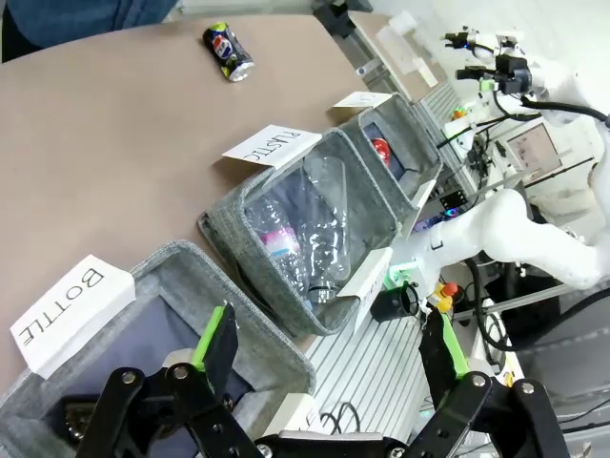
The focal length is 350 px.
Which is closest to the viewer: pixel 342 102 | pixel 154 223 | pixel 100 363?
pixel 100 363

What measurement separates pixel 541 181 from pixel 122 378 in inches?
124.00

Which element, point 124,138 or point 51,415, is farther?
point 124,138

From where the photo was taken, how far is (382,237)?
612mm

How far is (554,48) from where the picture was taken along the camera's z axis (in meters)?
1.96

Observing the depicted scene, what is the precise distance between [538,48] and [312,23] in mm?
2379

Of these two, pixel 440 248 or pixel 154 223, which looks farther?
pixel 440 248

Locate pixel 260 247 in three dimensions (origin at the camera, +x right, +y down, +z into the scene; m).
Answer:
(-0.051, 0.015, 0.392)

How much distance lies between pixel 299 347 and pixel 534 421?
0.45 m

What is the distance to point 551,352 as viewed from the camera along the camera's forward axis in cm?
216.5

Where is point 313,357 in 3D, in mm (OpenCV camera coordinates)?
(16, 253, 682)

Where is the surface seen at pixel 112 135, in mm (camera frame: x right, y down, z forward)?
(-258, -131, 402)

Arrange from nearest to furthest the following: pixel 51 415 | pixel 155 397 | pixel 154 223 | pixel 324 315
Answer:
pixel 155 397, pixel 51 415, pixel 154 223, pixel 324 315

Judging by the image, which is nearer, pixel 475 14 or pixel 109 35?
pixel 109 35

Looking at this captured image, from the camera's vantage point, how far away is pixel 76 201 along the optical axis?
34.8cm

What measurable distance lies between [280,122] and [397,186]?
0.831 ft

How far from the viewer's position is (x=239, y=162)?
1.755ft

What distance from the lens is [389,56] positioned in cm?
162.4

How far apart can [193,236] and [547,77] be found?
84.5cm

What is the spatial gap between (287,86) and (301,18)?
0.33 m

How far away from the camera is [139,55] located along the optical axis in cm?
46.1

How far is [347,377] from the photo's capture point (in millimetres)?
727

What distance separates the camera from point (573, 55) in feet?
6.21
